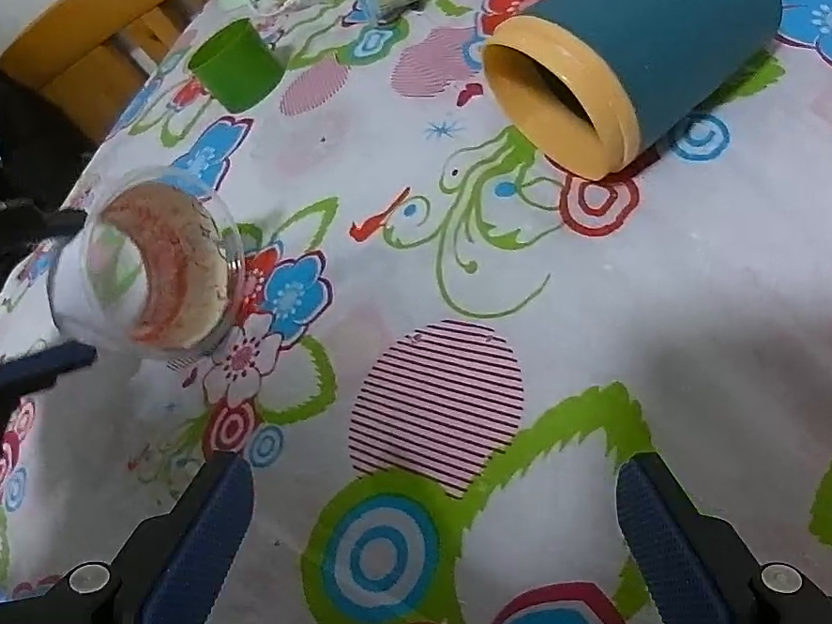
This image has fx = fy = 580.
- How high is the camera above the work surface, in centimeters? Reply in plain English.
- It's 14.9 cm up.
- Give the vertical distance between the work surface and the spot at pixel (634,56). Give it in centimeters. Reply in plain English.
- Its height is 4.5 cm.
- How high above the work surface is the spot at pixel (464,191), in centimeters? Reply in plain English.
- Its height is 0.0 cm.
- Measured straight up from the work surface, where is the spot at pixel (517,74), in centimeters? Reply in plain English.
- It's 2.6 cm up.
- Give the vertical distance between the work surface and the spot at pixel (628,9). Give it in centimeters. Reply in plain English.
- Its height is 5.3 cm.
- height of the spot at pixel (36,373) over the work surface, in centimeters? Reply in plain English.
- It's 4.9 cm up.
